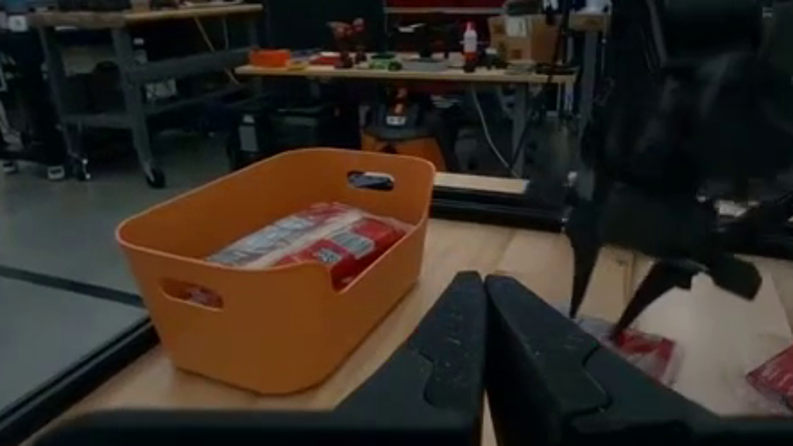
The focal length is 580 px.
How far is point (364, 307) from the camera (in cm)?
50.1
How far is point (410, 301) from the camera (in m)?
0.596
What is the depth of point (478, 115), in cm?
351.9
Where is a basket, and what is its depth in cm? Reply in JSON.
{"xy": [272, 341], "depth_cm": 42.5}
